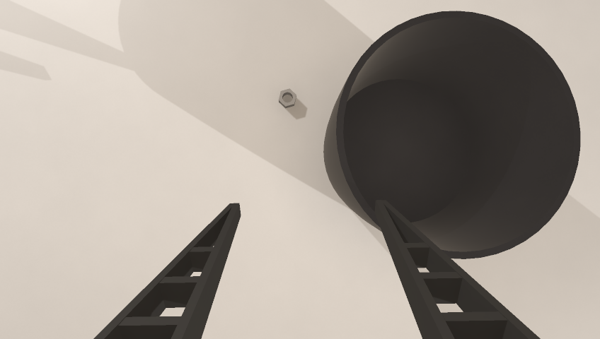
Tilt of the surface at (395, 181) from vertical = 90°
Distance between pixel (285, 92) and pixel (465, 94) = 0.101 m
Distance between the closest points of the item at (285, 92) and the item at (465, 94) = 0.023 m
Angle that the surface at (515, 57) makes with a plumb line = 1°
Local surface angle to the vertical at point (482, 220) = 2°
